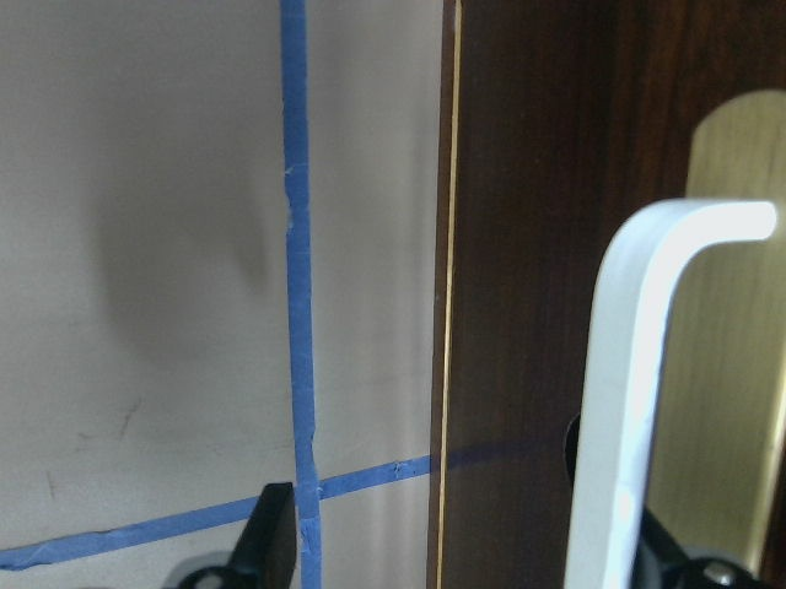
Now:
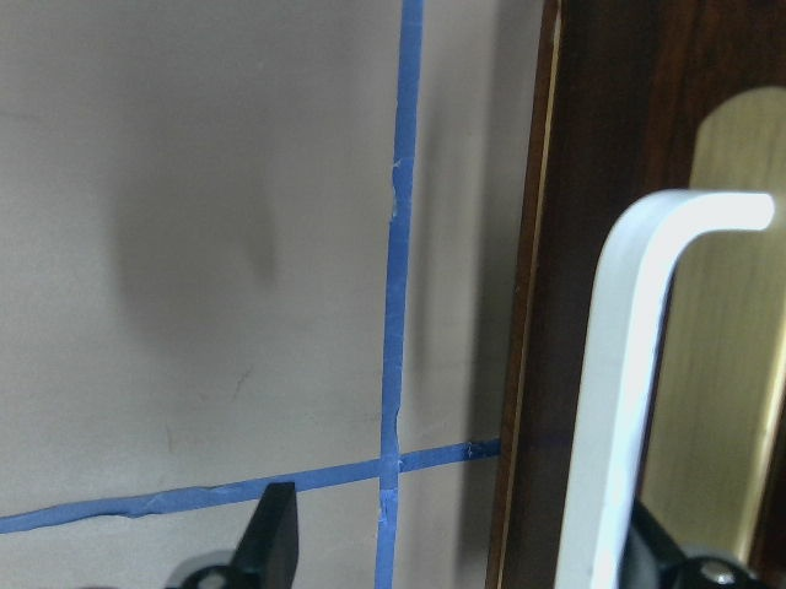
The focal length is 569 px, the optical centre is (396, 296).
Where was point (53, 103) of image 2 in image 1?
out of view
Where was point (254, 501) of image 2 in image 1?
[158, 541]
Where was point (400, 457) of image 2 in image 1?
[320, 483]
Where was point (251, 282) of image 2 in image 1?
[129, 309]
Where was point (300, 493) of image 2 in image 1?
[208, 530]
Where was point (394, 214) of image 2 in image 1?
[291, 225]
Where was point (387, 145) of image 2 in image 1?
[276, 151]
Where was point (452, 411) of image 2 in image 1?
[374, 431]
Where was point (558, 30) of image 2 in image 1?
[458, 17]
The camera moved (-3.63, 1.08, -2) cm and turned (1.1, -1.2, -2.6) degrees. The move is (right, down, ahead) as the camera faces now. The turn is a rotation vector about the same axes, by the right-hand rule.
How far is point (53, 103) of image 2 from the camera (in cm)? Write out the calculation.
Same point in image 1: out of view, so can't triangulate
Estimated depth ≈ 20.0 cm
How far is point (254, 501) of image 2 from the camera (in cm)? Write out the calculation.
Same point in image 1: (158, 541)
Lens distortion: small
Without the rotation = (158, 541) rotated by (-1.1, 1.2, 2.6) degrees = (159, 541)
Disparity in x = 159 − 254 = -95 px
Pixels from centre = 159 − 396 = -237 px
Depth = (focal length × move right − pixels from centre × move ahead) / disparity = (569 × (-3.63) − (-237) × (-2)) / (-95) = (-2065.47 − 474) / (-95) = -2539.47 / (-95) = 26.7 cm
